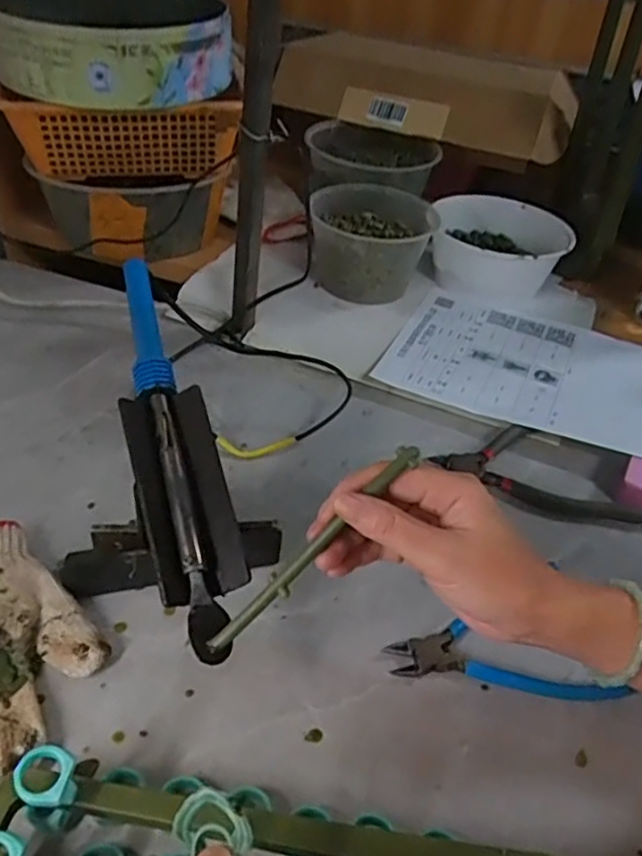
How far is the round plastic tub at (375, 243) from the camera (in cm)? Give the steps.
Endpoints: (312, 225), (439, 225)
Physical size: about 15.0 cm
Size in the image = 439 - 312 = 127 px
Focal length: about 660 px
Distance = focal length * physical size / size in the image = 660 * 15.0 / 127 = 78.0 cm
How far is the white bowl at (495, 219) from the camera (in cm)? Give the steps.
Endpoints: (432, 245), (575, 245)
Physical size: about 17.4 cm
Size in the image = 575 - 432 = 143 px
Distance = focal length * physical size / size in the image = 660 * 17.4 / 143 = 80.3 cm
